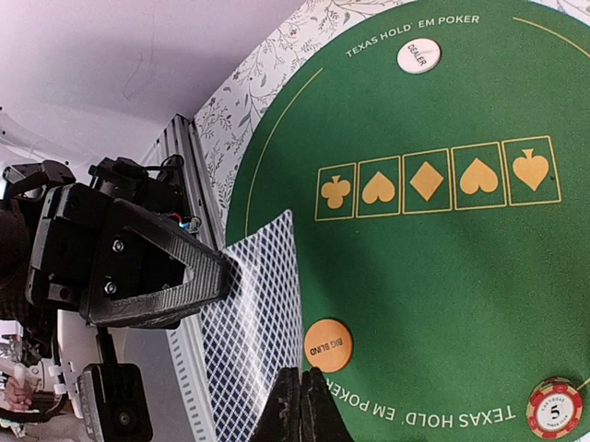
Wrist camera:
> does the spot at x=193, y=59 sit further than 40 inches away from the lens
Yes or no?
no
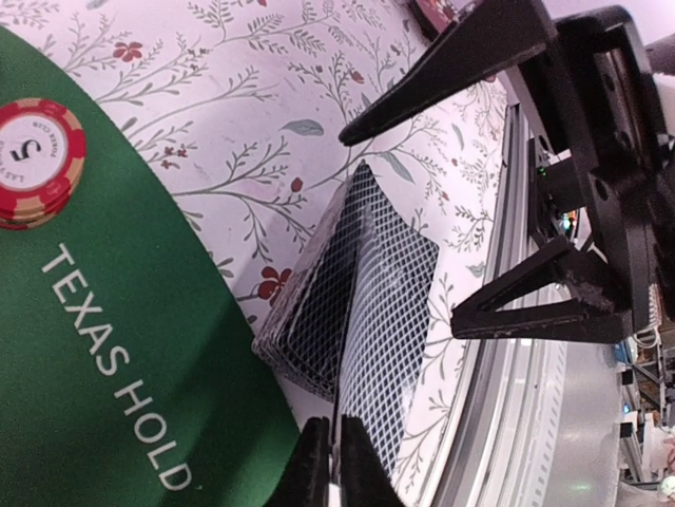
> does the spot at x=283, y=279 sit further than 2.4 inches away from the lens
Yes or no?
yes
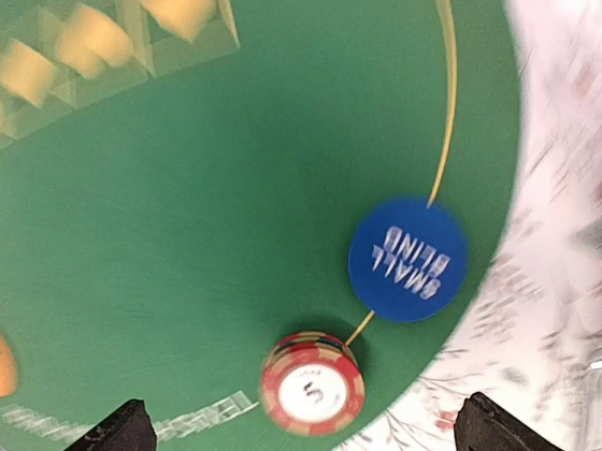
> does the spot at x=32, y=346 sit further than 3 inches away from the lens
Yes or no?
yes
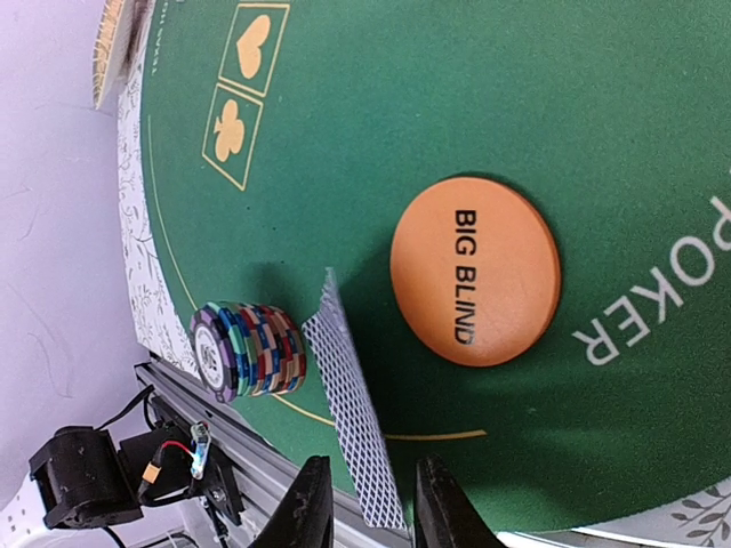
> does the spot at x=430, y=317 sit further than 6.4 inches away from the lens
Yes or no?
no
